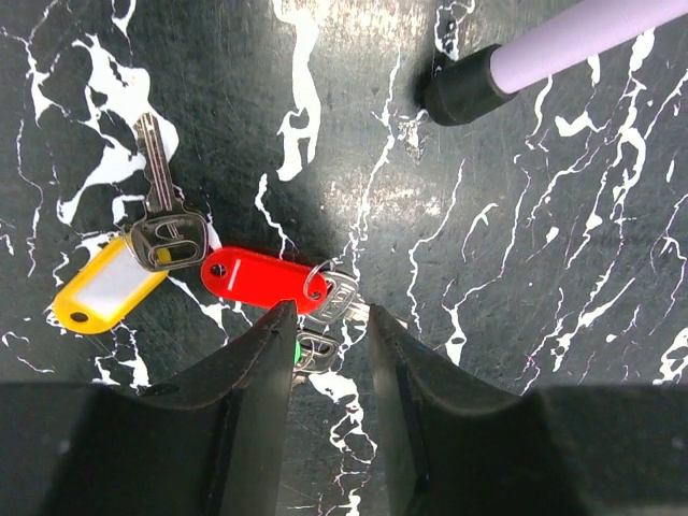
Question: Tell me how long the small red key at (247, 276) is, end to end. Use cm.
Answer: Around 4.9cm.

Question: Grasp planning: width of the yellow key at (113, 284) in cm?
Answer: Around 2.3cm.

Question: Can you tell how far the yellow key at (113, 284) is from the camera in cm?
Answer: Around 14.9cm.

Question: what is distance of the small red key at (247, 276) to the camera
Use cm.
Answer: Around 16.0cm.

